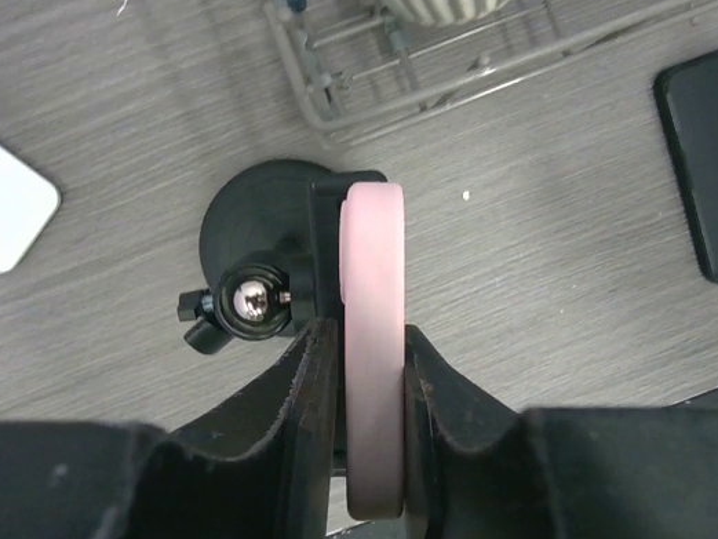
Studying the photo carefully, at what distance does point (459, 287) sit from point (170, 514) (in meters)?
0.330

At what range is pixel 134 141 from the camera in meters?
0.336

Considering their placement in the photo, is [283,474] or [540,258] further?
[540,258]

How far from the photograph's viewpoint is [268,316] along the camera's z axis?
0.188 metres

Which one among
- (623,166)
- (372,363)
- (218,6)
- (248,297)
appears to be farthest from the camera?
(623,166)

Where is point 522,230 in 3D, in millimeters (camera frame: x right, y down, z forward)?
(108, -25, 353)

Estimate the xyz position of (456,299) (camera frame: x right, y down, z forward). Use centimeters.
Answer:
(6.5, 2.0, 35.7)

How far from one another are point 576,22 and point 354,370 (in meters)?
0.320

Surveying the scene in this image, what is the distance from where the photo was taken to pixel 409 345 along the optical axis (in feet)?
0.393

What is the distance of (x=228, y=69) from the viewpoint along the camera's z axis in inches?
13.09

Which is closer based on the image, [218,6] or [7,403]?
[218,6]

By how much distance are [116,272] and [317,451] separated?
29.1 cm

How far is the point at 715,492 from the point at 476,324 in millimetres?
334

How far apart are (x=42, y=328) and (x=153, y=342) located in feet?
0.231

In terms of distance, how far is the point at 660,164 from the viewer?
0.351 meters

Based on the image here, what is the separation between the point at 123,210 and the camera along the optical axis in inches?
13.43

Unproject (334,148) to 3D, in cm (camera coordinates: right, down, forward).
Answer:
(-1.5, -7.6, 34.1)

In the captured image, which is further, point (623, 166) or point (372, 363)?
point (623, 166)

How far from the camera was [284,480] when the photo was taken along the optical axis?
6.1cm

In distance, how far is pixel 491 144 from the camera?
345 millimetres

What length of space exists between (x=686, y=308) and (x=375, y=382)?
33.9 cm

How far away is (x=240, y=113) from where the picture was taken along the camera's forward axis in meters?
0.336

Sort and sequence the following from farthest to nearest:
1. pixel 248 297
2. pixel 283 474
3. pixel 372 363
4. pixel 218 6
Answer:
pixel 218 6, pixel 248 297, pixel 372 363, pixel 283 474
